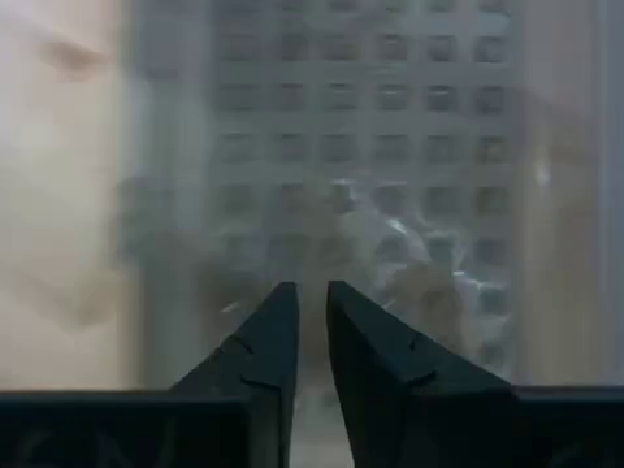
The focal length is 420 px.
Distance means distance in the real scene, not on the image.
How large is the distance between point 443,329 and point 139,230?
0.111 metres

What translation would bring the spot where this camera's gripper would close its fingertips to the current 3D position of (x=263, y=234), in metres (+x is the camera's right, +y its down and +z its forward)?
(-0.020, -0.019, 0.036)

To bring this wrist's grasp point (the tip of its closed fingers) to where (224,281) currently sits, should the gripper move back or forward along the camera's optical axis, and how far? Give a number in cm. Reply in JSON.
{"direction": "forward", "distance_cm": 3.5}

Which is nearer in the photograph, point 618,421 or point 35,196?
point 618,421

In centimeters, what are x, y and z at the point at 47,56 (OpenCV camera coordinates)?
(-9.5, -6.4, 14.3)

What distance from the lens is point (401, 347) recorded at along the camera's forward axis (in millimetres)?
71

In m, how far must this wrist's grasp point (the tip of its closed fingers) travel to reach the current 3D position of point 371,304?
0.022

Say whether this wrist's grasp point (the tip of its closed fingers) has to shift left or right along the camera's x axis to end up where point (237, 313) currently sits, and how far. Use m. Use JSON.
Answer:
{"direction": "left", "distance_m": 0.028}

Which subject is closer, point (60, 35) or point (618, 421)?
point (618, 421)

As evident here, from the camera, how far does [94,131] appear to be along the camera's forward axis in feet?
0.473

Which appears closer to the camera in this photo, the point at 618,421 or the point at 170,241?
the point at 618,421

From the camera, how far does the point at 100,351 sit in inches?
5.61

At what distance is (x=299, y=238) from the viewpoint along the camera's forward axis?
14.6 cm

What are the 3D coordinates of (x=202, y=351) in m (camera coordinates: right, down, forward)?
(-0.038, 0.041, 0.144)

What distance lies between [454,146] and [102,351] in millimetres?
142

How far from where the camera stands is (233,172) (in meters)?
0.146

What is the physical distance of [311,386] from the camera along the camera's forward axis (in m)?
0.145

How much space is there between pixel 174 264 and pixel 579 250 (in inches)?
5.47

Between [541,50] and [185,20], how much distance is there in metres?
0.125

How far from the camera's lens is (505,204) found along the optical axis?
0.490 ft

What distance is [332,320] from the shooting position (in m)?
0.101

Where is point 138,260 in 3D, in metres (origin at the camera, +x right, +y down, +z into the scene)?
(-0.061, 0.009, 0.144)

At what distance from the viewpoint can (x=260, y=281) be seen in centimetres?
14.5

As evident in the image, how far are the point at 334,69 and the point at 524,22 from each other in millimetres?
68

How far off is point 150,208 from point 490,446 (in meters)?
0.130
